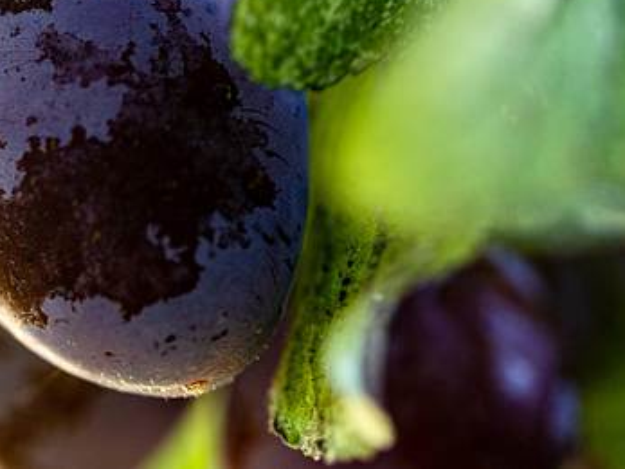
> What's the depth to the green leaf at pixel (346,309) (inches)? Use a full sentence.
The distance between the lens and the green leaf at pixel (346,309) is 7.3 in.
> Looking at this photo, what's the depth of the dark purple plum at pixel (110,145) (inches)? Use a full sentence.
By my estimate, the dark purple plum at pixel (110,145) is 7.8 in from the camera.
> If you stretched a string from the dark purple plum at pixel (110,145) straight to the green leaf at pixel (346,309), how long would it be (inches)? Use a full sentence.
A string stretched from the dark purple plum at pixel (110,145) to the green leaf at pixel (346,309) would measure 1.0 in.
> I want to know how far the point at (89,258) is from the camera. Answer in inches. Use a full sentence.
In camera coordinates, the point at (89,258) has a depth of 7.8 in.
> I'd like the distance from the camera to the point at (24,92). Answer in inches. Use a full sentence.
The camera sees the point at (24,92) at a depth of 7.9 in.
